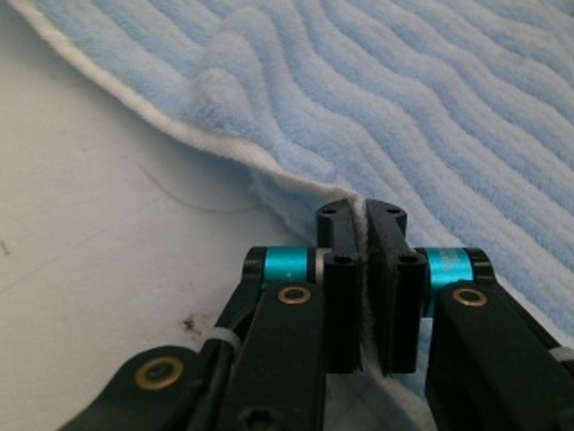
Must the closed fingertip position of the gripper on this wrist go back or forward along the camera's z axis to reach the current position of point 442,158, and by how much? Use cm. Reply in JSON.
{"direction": "forward", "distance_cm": 2.2}

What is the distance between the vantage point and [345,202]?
3.83 inches

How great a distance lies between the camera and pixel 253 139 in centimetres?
11.1

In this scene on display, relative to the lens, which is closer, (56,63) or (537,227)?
(537,227)

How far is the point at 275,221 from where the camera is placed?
103mm

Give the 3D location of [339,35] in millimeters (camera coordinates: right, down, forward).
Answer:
(23, -77, 166)

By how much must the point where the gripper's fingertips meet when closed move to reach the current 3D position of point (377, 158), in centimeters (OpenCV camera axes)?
(1.1, -2.6, 1.5)

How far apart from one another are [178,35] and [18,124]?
0.065m

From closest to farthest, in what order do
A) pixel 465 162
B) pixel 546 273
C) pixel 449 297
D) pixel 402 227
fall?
pixel 449 297
pixel 402 227
pixel 546 273
pixel 465 162

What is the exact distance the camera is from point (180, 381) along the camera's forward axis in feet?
0.178

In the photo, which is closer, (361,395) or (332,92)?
(361,395)

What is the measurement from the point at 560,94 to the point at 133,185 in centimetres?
17.0

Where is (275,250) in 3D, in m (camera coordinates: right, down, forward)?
(-0.002, 0.008, 0.085)

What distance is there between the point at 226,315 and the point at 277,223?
0.116 feet

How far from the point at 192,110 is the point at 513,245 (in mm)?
107

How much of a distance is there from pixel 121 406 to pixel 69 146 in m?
0.109

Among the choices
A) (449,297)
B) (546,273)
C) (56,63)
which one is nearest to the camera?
(449,297)

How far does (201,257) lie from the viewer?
11.5cm

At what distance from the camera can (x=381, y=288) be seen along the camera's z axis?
0.079 meters

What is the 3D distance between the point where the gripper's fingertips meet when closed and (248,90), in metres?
0.060

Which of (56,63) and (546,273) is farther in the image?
(56,63)

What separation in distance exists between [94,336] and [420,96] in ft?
0.444

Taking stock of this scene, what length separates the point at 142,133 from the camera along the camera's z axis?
13.9 centimetres

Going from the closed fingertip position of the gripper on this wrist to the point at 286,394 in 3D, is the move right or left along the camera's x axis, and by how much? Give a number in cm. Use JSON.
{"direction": "left", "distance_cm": 1.9}

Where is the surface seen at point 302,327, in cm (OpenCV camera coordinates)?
(0.3, 1.8, 6.2)

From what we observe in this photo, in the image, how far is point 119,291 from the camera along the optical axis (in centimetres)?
10.9

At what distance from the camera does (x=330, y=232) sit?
0.289 ft
